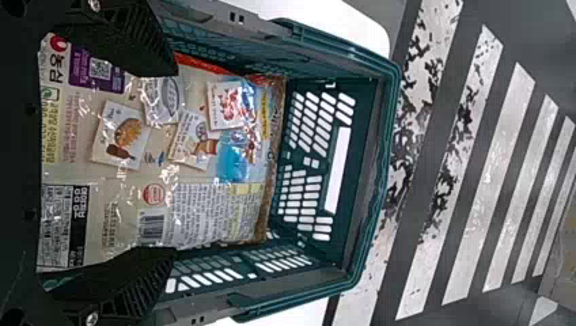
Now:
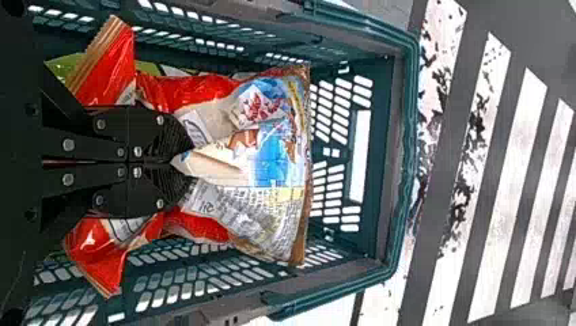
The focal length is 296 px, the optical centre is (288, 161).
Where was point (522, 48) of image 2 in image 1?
[514, 41]
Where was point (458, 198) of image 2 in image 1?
[441, 188]
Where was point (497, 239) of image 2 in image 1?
[475, 229]
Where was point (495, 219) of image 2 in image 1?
[474, 209]
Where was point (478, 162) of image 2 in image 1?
[463, 153]
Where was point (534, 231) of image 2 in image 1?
[511, 221]
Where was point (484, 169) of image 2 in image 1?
[468, 160]
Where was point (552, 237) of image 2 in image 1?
[527, 226]
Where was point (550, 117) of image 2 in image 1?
[536, 110]
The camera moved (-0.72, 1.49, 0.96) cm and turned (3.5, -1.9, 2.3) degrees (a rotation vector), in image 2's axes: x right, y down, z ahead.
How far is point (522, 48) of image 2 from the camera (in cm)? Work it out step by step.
In image 1: (514, 41)
Lens distortion: small
Without the rotation = (514, 41) rotated by (-3.5, 1.9, -2.3) degrees = (520, 50)
Shift in x = 520 − 522 = -2 px, too small to triangulate
Depth ≈ 235.1 cm
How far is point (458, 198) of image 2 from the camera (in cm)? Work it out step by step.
In image 1: (441, 188)
Lens distortion: small
Without the rotation = (441, 188) rotated by (-3.5, 1.9, -2.3) degrees = (456, 200)
Shift in x = 456 − 458 = -2 px, too small to triangulate
Depth ≈ 213.3 cm
